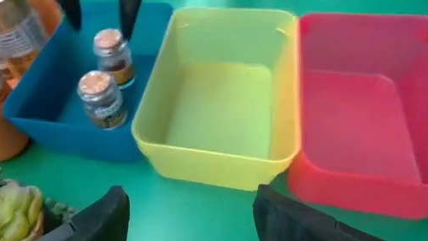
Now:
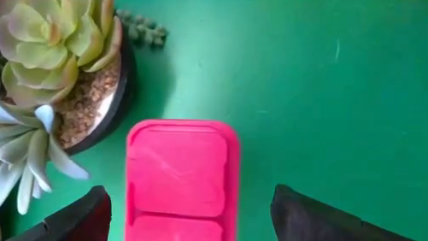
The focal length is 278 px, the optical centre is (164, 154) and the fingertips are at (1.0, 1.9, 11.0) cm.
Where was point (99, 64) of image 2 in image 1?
out of view
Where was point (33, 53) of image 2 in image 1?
out of view
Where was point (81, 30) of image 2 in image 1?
[14, 220]
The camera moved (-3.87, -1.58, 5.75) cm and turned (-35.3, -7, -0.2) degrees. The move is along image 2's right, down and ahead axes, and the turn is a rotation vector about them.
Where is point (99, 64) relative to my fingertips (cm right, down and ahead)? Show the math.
Match in image 1: out of view, so can't triangulate
Depth by eye ≈ 12.6 cm
Right of the camera = (x - centre x) × depth / focal length = (99 - 164) × 12.6 / 278 = -2.9 cm
Down from the camera = (y - centre y) × depth / focal length = (64 - 154) × 12.6 / 278 = -4.1 cm
From the fingertips = (right, down, depth) - fingertips = (-2.9, -4.1, 12.6) - (1.0, 1.9, 11.0) = (-3.9, -6.0, 1.6) cm
Is that point where the fingertips would close? no
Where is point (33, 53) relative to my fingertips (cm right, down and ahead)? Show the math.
Match in image 1: out of view, so can't triangulate
Depth by eye ≈ 12.5 cm
Right of the camera = (x - centre x) × depth / focal length = (33 - 164) × 12.5 / 278 = -5.9 cm
Down from the camera = (y - centre y) × depth / focal length = (53 - 154) × 12.5 / 278 = -4.5 cm
From the fingertips = (right, down, depth) - fingertips = (-5.9, -4.5, 12.5) - (1.0, 1.9, 11.0) = (-6.9, -6.4, 1.5) cm
Is that point where the fingertips would close? no
